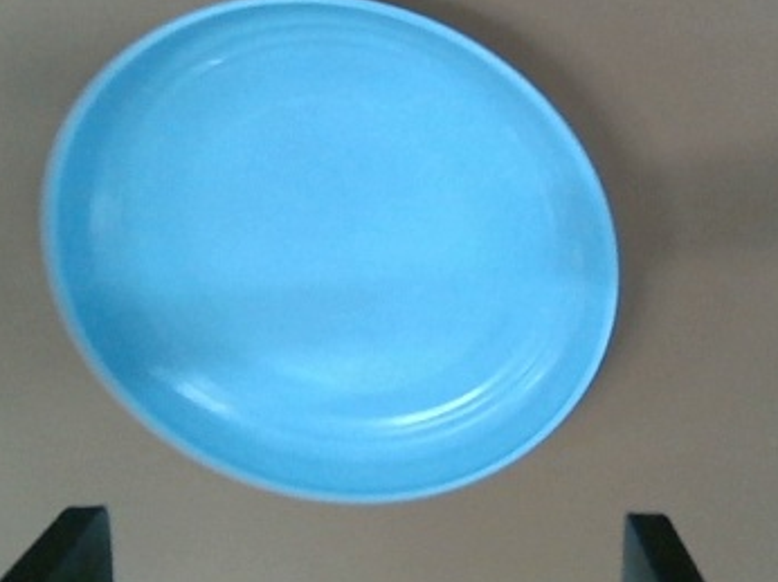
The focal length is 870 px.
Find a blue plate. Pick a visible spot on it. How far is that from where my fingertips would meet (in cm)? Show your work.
Where the fingertips would meet: at (375, 533), depth ≈ 16.4 cm
Blue plate: at (329, 246), depth ≈ 31.8 cm
Forward = object depth - fingertip depth = 31.8 - 16.4 = 15.4 cm
Right of the fingertips ≈ -2.7 cm
Down from the fingertips ≈ -4.9 cm
Total distance = sqrt(forward^2 + right^2 + down^2) = sqrt(15.4^2 + (-2.7)^2 + (-4.9)^2) = 16.4 cm
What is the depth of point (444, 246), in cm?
31.2
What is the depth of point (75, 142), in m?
0.293
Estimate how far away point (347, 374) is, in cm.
34.1
